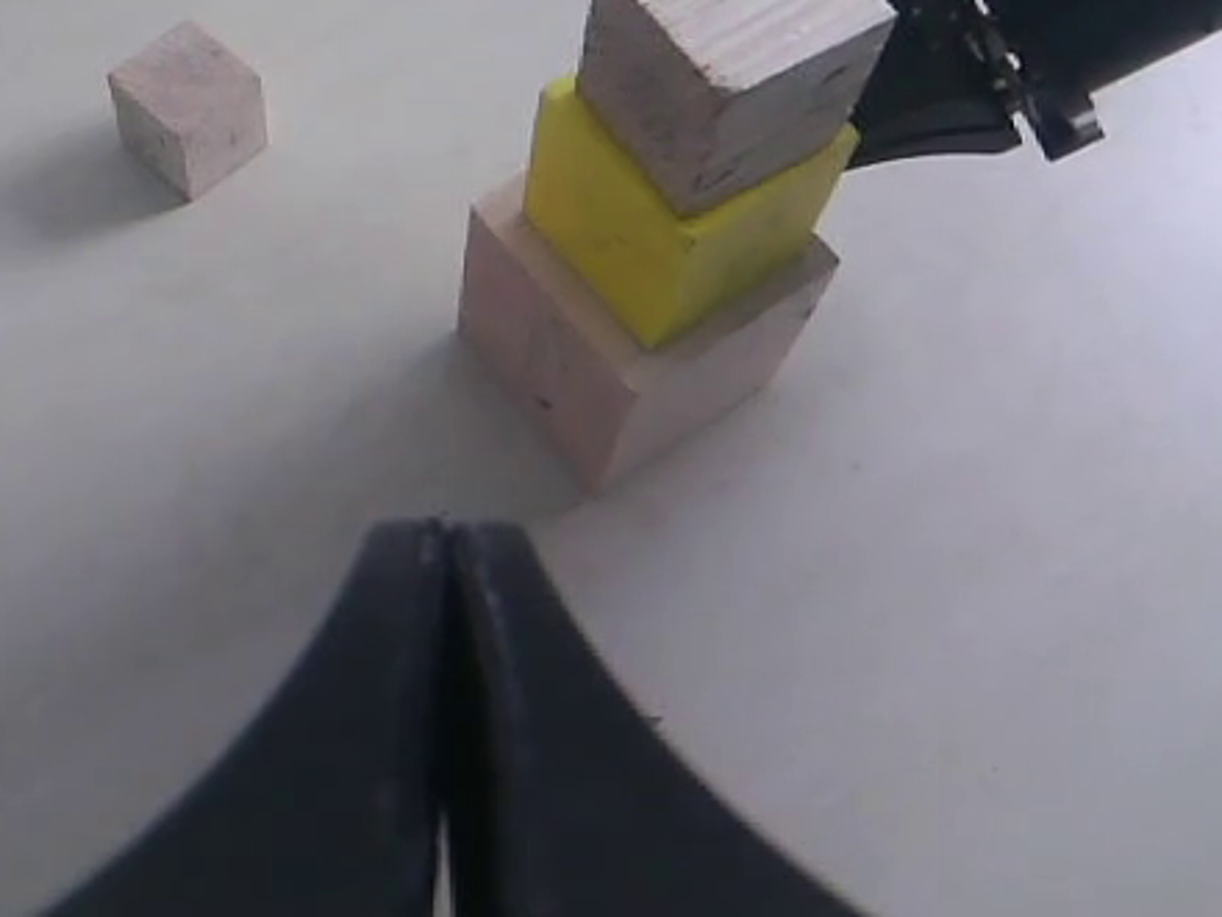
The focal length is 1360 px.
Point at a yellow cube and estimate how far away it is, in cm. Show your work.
Pixel: (662, 268)
Edge pixels: (526, 198), (805, 246)
Size in the image = √((805 - 526)² + (246 - 198)²) = 283 px
True size ≈ 8.0 cm
Distance from the camera = focal length · true size / size in the image = 1360 · 8.0 / 283 = 38.4 cm
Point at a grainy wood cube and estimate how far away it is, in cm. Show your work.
Pixel: (187, 98)
Edge pixels: (147, 48), (234, 167)
Size in the image = √((234 - 147)² + (167 - 48)²) = 147 px
True size ≈ 5.2 cm
Distance from the camera = focal length · true size / size in the image = 1360 · 5.2 / 147 = 48.1 cm
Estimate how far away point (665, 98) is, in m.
0.320
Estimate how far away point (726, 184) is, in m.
0.336
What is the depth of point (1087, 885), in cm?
39.7
